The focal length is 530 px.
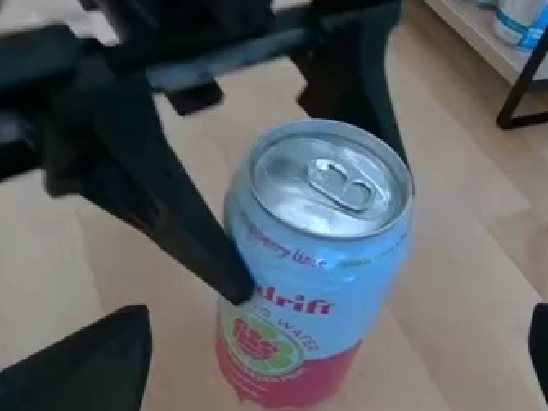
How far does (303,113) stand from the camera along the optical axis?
0.397 m

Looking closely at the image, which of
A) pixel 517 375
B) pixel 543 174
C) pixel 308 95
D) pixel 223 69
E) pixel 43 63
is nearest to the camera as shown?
pixel 43 63

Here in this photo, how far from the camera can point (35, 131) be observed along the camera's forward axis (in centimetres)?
16.5

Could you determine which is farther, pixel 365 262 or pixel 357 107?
pixel 357 107

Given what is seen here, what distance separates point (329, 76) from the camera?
23.3 centimetres

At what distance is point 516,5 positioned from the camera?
15.34 inches

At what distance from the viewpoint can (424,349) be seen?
273mm

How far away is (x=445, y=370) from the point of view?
26.6 cm

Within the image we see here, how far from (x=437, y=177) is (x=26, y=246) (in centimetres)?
26.1

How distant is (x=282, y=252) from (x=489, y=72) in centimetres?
38.0

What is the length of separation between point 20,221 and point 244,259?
18.5 centimetres

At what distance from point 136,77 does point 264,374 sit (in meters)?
0.123

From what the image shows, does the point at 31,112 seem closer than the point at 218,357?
Yes

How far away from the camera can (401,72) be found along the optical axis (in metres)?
0.452

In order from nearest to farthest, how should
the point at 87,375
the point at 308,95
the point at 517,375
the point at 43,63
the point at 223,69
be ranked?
the point at 87,375
the point at 43,63
the point at 223,69
the point at 308,95
the point at 517,375

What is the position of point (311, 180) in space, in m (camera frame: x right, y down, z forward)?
(0.012, -0.008, 0.174)

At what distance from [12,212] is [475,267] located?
27.1 centimetres

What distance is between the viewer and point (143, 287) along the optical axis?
28.2cm

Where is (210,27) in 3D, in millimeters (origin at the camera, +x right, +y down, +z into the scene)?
(-23, -64, 197)

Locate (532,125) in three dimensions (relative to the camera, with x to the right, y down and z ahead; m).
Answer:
(0.207, -0.064, 0.421)

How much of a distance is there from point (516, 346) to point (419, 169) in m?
0.139

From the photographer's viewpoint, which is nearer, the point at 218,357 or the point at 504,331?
the point at 218,357

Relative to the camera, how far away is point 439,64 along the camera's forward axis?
1.532 feet
